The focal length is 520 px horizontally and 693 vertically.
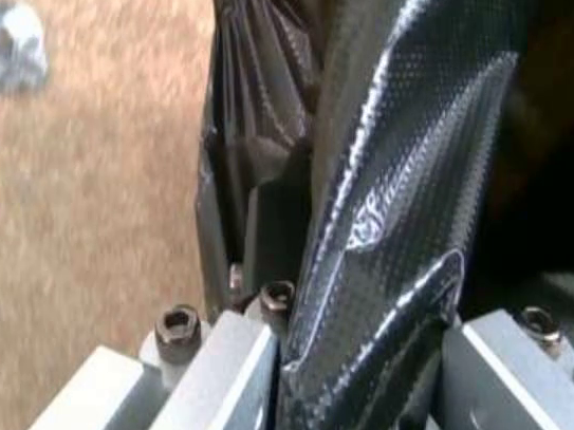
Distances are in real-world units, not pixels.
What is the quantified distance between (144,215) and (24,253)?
0.241 feet

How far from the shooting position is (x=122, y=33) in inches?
14.28

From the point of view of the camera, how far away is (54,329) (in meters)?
0.303

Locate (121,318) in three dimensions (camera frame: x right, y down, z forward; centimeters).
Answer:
(-10.2, 4.7, 32.1)

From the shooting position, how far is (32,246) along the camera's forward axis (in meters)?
0.309

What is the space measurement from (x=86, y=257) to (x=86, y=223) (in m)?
0.016

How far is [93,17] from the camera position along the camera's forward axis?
14.06 inches

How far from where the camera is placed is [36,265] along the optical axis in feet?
1.008

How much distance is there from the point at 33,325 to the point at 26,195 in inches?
2.37

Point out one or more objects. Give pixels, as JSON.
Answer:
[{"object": "trash bag", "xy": [390, 130]}]

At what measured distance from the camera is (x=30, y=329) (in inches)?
11.73

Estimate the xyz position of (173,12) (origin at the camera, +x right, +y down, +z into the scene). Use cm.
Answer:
(-8.6, -11.6, 38.3)

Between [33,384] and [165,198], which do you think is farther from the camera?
[165,198]

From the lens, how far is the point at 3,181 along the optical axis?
310mm

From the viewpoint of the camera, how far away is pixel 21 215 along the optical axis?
12.22 inches

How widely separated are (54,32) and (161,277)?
14.6cm
